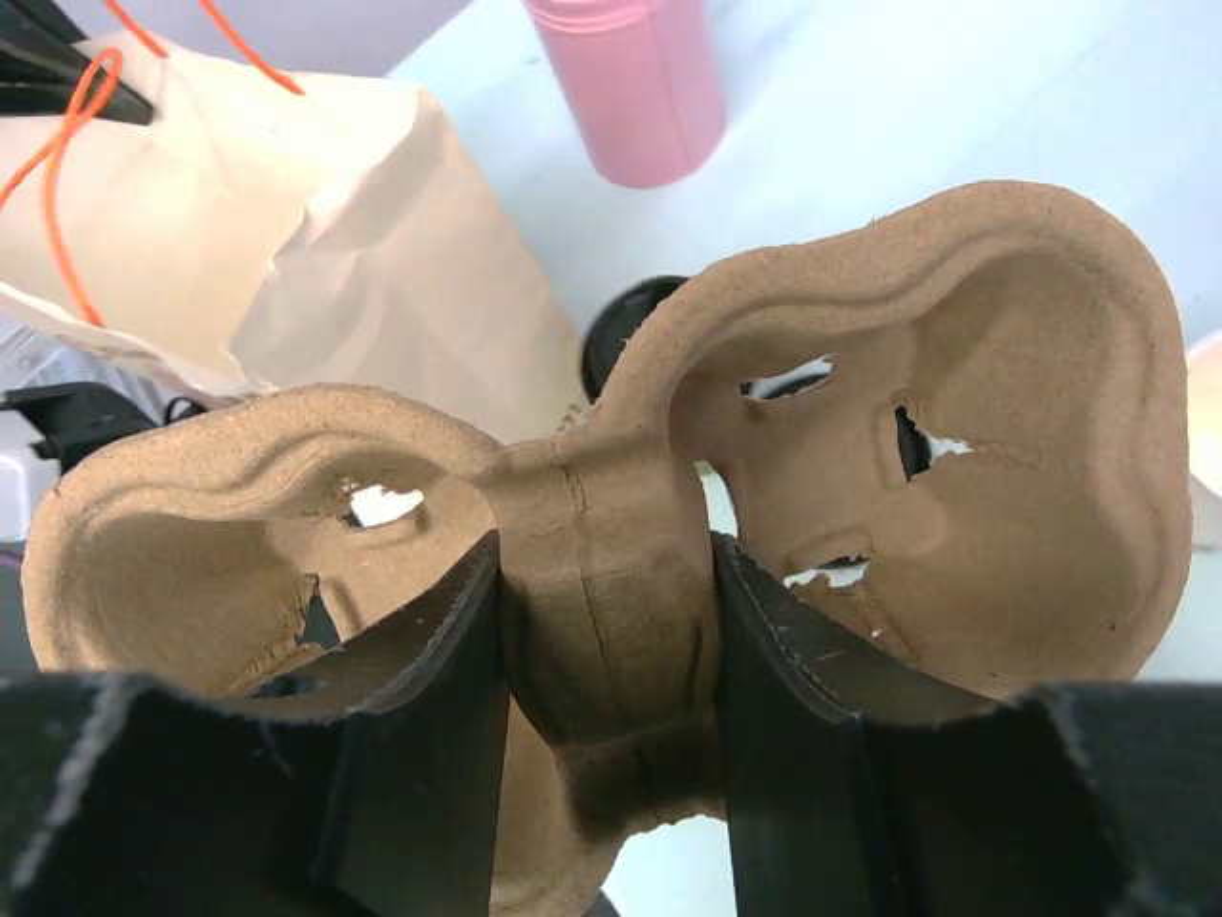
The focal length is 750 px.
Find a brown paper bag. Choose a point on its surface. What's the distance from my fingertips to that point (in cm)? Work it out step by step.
Where the fingertips would meet: at (614, 533), depth ~ 14.9 cm
Brown paper bag: at (375, 268), depth ~ 27.5 cm
Forward = object depth - fingertip depth = 27.5 - 14.9 = 12.6 cm
Right of the fingertips ~ -8.9 cm
Down from the fingertips ~ -8.4 cm
Straight-line distance = sqrt(forward**2 + right**2 + down**2) = sqrt(12.6**2 + (-8.9)**2 + (-8.4)**2) = 17.6 cm
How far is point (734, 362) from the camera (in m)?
0.12
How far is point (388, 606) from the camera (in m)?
0.16
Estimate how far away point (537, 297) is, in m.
0.36
